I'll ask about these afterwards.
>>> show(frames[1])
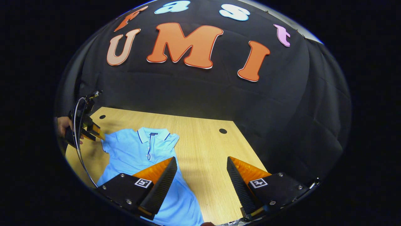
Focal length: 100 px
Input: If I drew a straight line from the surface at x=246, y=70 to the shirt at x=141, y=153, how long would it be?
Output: 68.5cm
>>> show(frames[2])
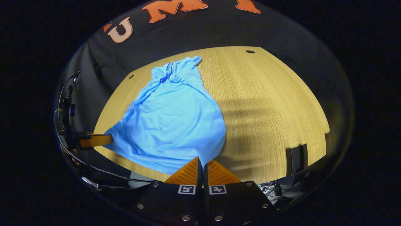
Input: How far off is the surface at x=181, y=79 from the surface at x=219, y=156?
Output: 28.7cm
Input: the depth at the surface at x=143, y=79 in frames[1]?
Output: 47.0cm
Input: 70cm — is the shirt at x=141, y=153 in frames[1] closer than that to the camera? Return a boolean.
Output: true
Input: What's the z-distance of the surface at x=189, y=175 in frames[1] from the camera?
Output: 28.8cm
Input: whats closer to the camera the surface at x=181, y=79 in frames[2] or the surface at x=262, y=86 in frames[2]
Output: the surface at x=262, y=86 in frames[2]
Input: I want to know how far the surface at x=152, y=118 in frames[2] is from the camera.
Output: 26.0cm
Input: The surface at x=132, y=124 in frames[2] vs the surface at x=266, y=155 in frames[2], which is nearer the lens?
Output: the surface at x=266, y=155 in frames[2]
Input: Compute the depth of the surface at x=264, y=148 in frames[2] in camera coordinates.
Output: 15.9cm
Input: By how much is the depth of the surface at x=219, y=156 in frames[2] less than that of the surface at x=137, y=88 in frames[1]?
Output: 32.6cm
